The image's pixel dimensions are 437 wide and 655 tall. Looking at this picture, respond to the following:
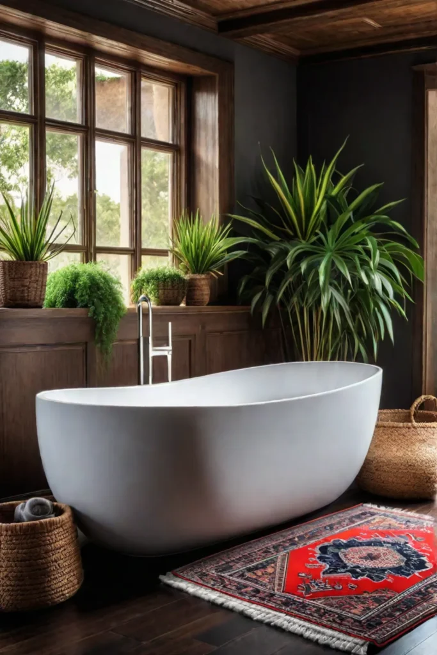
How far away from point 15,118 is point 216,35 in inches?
57.7

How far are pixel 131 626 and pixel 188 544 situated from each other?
0.55 meters

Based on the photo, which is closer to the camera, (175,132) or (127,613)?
(127,613)

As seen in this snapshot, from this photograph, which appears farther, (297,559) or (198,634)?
(297,559)

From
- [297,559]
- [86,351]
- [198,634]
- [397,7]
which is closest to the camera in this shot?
[198,634]

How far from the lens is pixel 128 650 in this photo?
2.13 m

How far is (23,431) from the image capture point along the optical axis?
11.0ft

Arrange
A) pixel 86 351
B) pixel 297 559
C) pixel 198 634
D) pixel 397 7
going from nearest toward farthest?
pixel 198 634 < pixel 297 559 < pixel 86 351 < pixel 397 7

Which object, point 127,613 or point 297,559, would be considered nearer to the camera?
point 127,613

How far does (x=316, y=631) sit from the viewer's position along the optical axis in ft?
7.39

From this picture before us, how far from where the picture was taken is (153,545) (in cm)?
278

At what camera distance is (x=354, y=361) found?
4824mm

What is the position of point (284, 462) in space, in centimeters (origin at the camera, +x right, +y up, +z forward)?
(25, -51, 297)

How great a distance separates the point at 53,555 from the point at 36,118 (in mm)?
2168

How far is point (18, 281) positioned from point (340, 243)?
179cm

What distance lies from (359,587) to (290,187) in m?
3.14

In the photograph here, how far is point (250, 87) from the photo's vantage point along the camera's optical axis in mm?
4816

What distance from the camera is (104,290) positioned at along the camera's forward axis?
355 centimetres

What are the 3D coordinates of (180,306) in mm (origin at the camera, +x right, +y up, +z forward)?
(-197, 109, 4105)

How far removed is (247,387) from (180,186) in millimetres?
1350

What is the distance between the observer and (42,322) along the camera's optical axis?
3.37m

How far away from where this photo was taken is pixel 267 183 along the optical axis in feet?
16.1

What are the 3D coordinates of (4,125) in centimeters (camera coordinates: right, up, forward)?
(-99, 94, 366)
